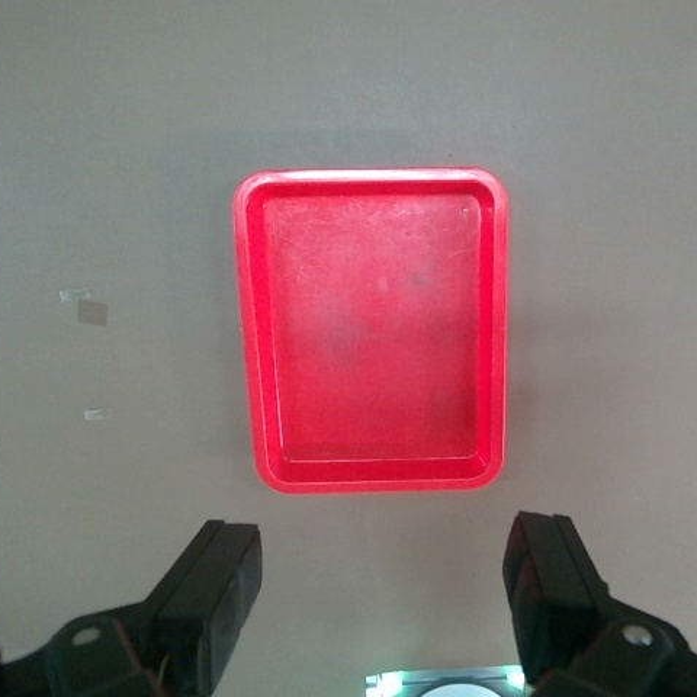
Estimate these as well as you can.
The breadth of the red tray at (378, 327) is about 26.6 centimetres.
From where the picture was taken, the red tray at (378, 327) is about 59.4 centimetres away.
